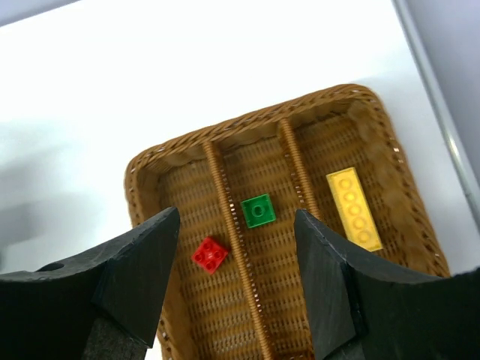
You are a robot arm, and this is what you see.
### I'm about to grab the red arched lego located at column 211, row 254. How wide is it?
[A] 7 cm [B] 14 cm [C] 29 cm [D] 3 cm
D

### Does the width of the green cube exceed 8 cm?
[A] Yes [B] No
B

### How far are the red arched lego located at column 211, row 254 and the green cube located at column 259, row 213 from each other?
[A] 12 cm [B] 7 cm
B

